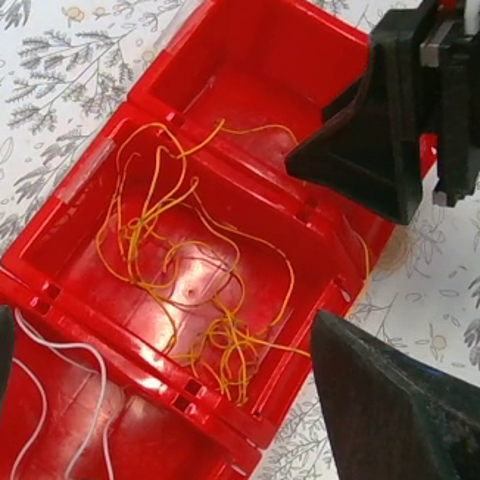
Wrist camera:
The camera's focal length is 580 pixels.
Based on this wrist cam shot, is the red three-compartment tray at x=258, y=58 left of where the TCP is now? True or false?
False
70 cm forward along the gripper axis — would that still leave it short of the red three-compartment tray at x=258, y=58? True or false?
False
